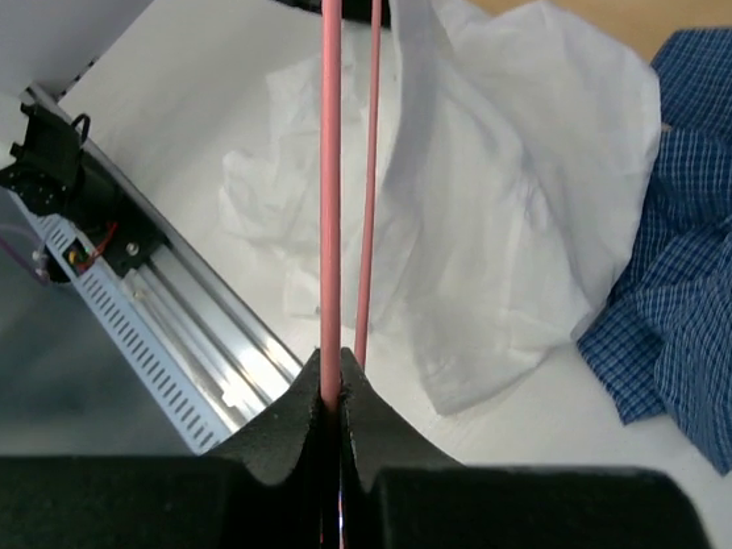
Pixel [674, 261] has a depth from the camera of 38.5 centimetres.
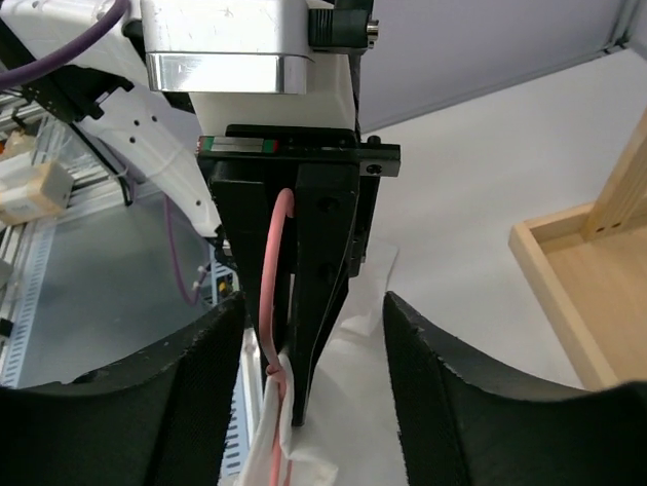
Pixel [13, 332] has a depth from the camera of 69.6 centimetres.
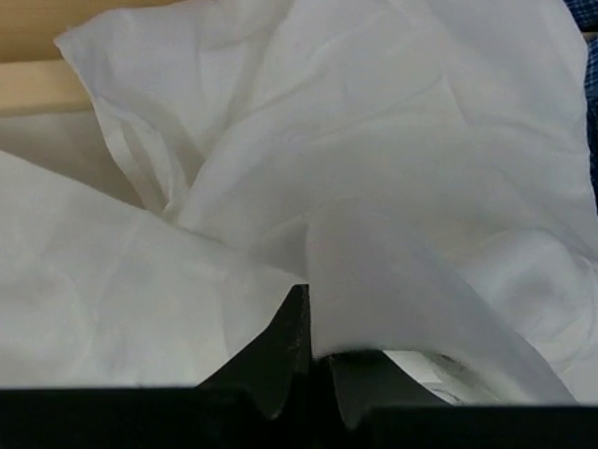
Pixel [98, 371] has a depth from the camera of 23.1 centimetres.
